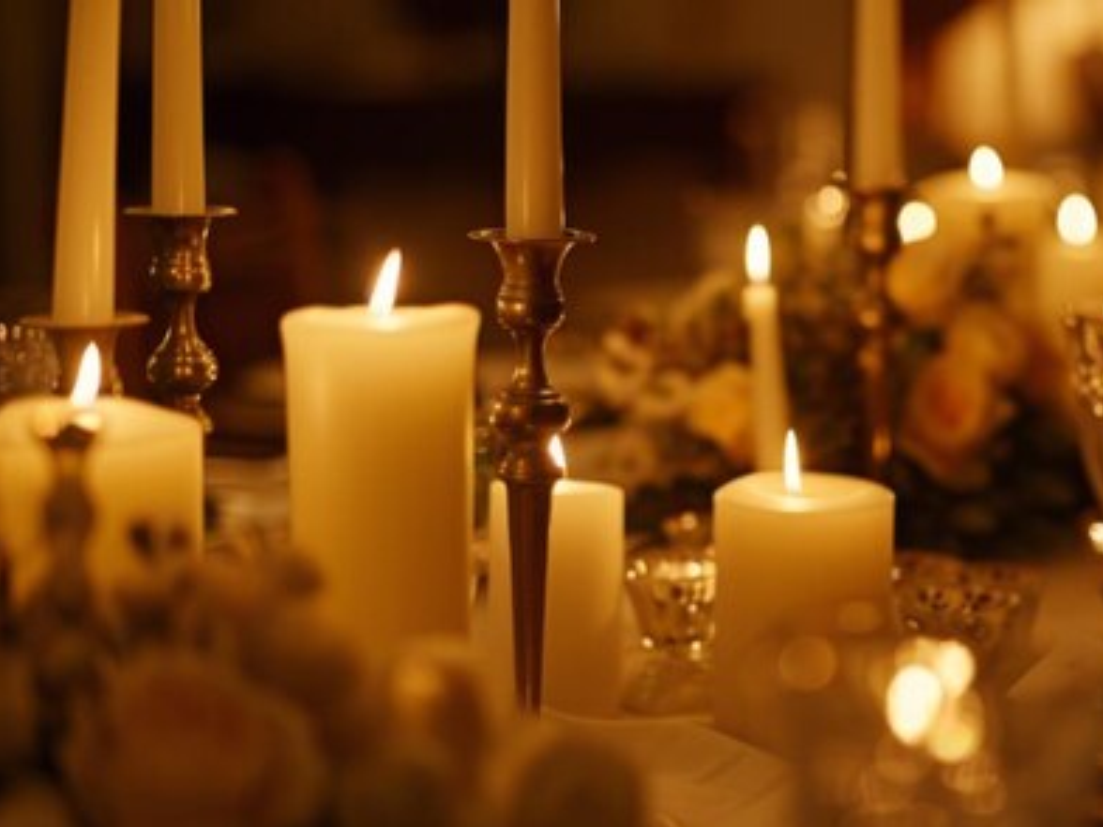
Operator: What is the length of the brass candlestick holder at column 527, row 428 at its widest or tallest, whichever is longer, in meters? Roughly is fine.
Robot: 0.2 m
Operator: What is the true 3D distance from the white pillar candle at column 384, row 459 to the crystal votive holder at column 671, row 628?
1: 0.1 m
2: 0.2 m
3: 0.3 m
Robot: 3
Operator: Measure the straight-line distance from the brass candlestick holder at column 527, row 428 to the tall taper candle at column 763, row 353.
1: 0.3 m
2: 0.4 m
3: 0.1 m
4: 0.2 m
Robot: 2
